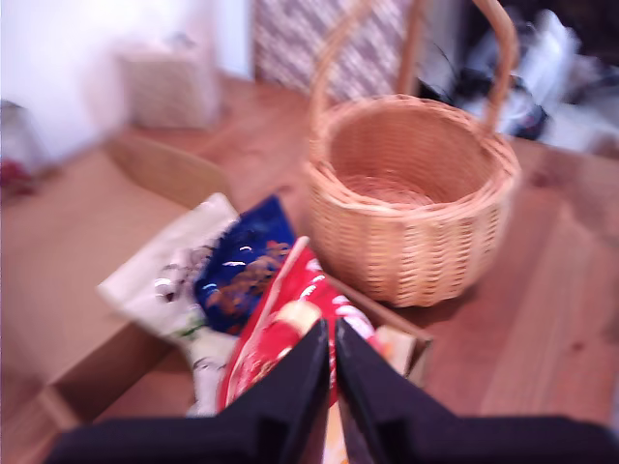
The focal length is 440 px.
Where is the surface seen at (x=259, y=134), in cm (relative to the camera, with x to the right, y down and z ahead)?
(-9.4, -17.1, 73.1)

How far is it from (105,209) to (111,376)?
22.4cm

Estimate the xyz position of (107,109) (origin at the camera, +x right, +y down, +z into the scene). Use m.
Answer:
(-0.332, -0.203, 0.701)

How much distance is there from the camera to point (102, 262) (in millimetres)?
436

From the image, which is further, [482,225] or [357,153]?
[357,153]

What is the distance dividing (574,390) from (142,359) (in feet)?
1.171

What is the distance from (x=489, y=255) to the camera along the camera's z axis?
1.241 ft

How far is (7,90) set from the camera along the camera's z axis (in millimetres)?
577

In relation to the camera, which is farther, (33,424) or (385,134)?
(385,134)

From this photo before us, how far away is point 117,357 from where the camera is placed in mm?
358

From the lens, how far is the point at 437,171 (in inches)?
19.65

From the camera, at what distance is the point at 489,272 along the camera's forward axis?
45.5 cm

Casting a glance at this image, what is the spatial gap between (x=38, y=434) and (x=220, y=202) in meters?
0.249

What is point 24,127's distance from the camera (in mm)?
549

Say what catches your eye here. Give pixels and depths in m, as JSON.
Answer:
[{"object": "white bag", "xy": [165, 272], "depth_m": 0.365}, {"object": "blue bag", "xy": [241, 266], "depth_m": 0.342}, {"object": "red bag", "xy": [290, 323], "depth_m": 0.290}]

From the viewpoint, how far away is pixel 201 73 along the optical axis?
0.649 metres

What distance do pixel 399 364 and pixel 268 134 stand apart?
0.502 m

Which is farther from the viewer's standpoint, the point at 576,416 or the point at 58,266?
the point at 58,266
